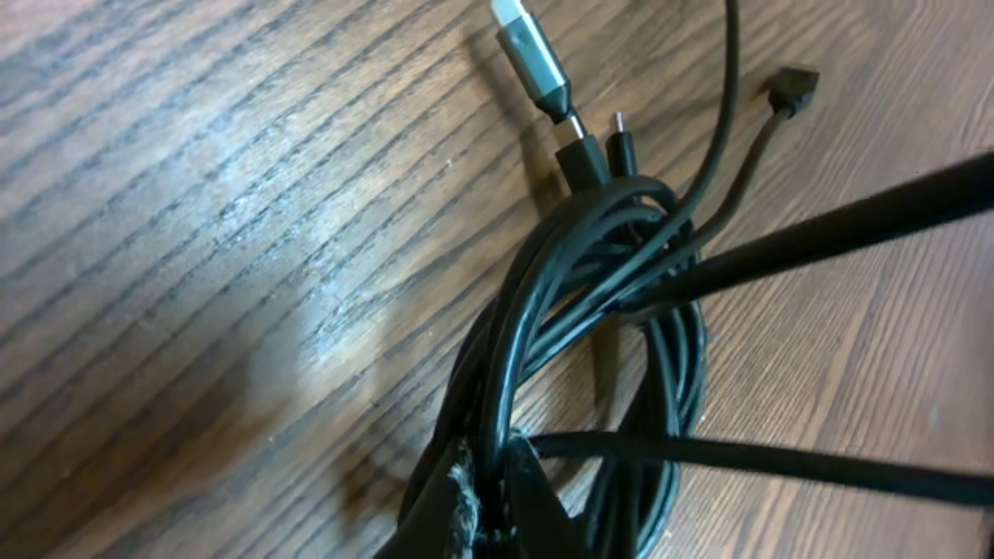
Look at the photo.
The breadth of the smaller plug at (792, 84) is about 1.9 centimetres.
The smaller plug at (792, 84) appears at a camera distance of 22.0 centimetres.
